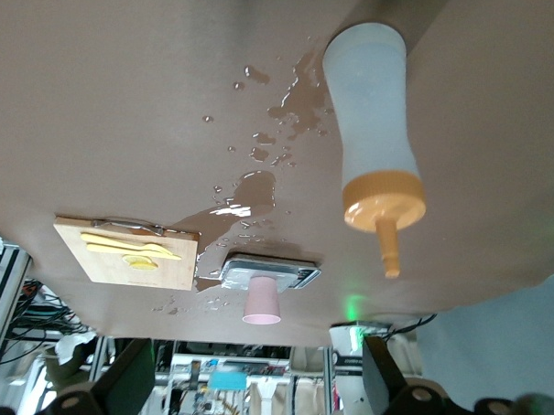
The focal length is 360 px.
The scene depth at pixel (x=110, y=215) is 59 cm.
In the depth comparison of pixel (x=351, y=324) and pixel (x=310, y=251), the closer one is pixel (x=310, y=251).
Between pixel (x=253, y=162) and pixel (x=92, y=30), the nearer to the camera turns out to be pixel (x=92, y=30).
Looking through the camera, pixel (x=376, y=310) is about 116 cm away.
